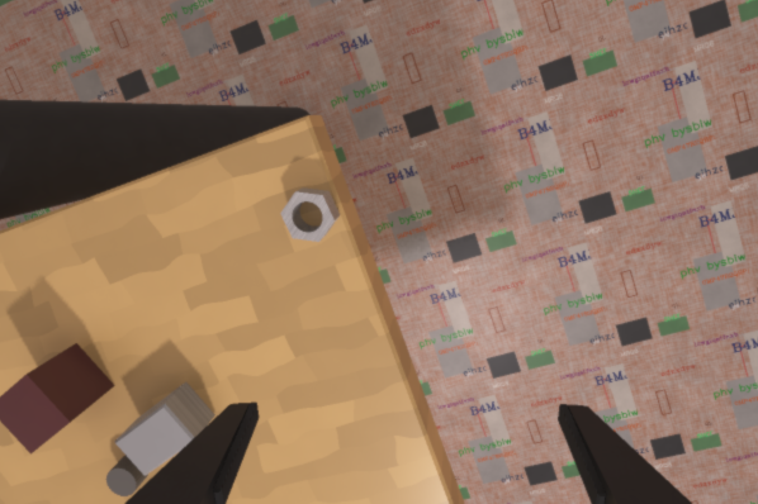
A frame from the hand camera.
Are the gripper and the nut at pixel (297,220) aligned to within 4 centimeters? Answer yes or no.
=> No
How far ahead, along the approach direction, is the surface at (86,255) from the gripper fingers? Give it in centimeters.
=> That'd be 14.3 centimeters.
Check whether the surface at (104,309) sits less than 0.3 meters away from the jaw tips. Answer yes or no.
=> Yes
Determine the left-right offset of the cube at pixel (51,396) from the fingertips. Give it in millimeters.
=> That's 199 millimeters to the left.
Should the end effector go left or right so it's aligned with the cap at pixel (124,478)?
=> I'd say left.
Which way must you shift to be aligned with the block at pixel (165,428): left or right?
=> Left.
